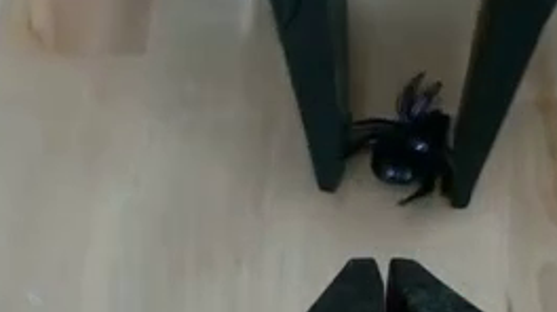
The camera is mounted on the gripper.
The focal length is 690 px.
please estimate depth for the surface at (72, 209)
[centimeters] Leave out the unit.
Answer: 16.3
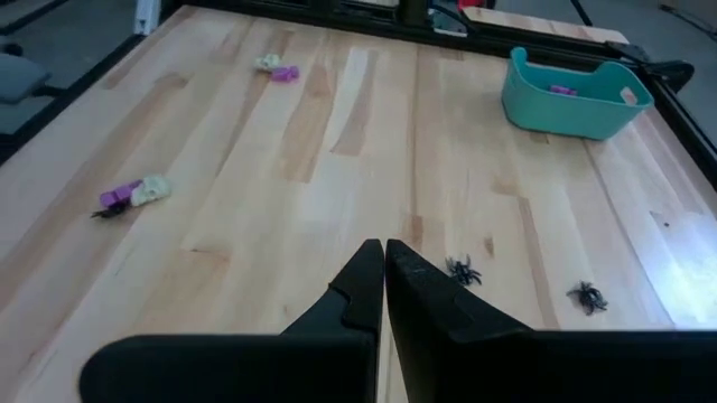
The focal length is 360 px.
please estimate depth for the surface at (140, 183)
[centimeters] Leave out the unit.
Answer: 31.1
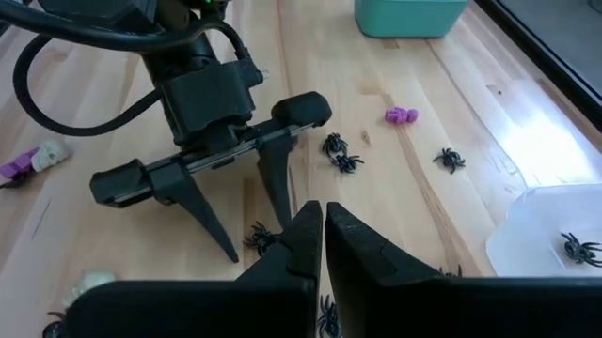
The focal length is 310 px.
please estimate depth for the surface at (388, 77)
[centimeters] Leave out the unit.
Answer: 38.6
